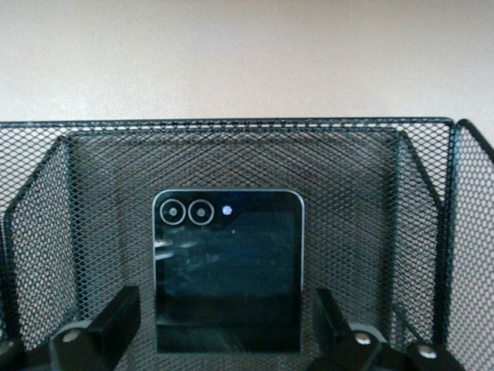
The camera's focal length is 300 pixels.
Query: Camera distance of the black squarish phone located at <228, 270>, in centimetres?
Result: roughly 14.4 centimetres
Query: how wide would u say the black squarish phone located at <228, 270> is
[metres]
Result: roughly 0.071 metres
